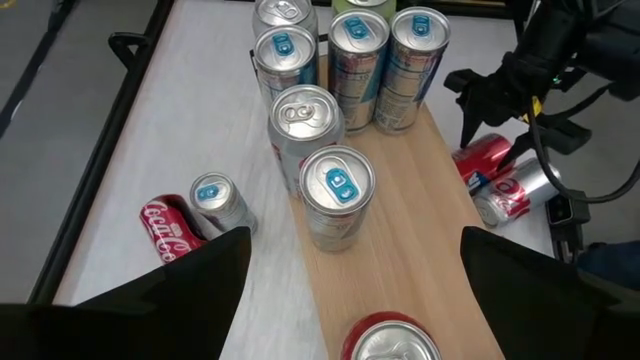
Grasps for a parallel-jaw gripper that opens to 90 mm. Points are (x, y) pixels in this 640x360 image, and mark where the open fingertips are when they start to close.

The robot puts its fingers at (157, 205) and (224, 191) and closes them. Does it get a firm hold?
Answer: No

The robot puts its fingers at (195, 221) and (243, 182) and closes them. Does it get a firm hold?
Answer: Yes

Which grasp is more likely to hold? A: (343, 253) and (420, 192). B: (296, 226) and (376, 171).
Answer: B

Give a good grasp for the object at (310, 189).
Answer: [[287, 190], [384, 199]]

